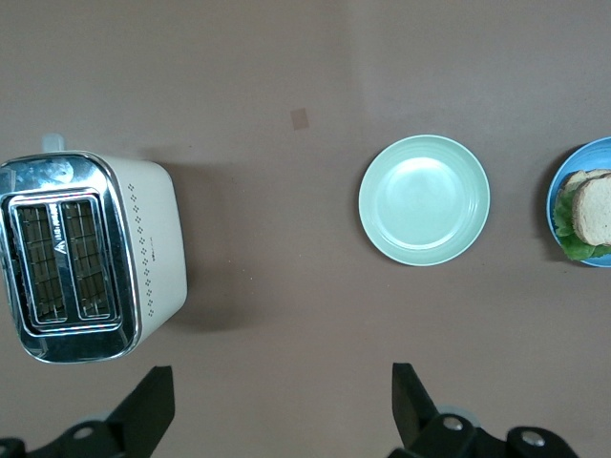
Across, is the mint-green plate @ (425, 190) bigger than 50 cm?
No.
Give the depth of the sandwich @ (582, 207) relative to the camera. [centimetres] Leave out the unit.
52.0
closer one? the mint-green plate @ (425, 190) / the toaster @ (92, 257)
toaster
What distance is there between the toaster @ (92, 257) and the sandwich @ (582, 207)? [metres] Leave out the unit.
0.652
